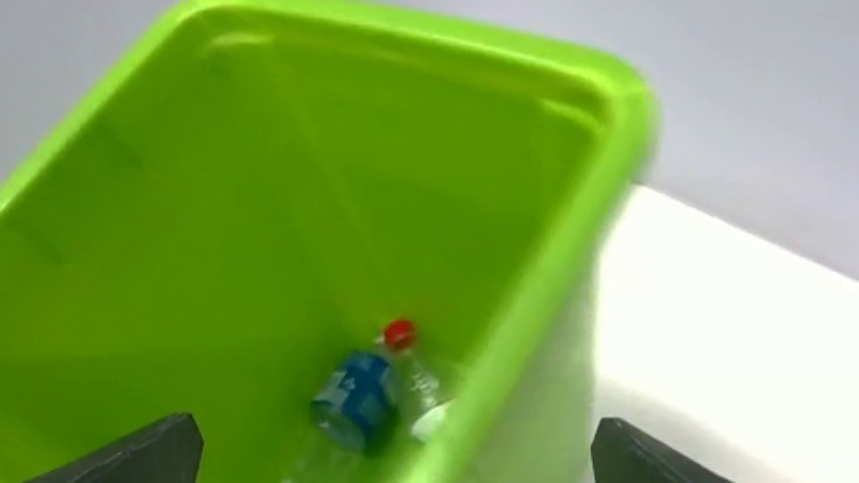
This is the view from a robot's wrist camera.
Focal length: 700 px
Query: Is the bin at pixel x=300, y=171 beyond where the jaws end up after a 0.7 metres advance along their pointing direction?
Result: No.
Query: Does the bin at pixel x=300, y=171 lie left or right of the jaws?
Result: Left!
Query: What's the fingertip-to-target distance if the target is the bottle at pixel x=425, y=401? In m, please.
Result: Something like 0.449 metres.
